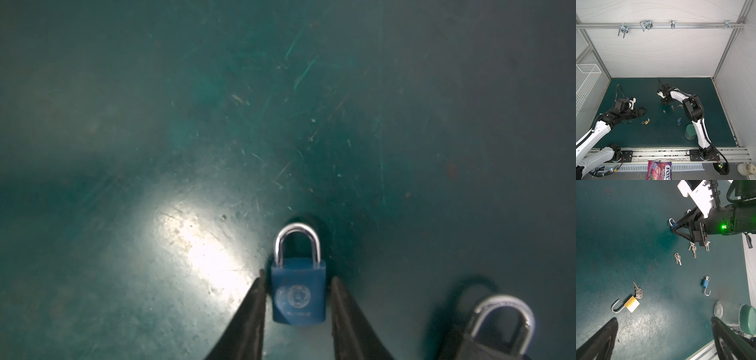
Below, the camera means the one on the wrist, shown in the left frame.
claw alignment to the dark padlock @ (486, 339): 8.9 cm to the right and 2.1 cm down
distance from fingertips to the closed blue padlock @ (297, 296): 0.4 cm
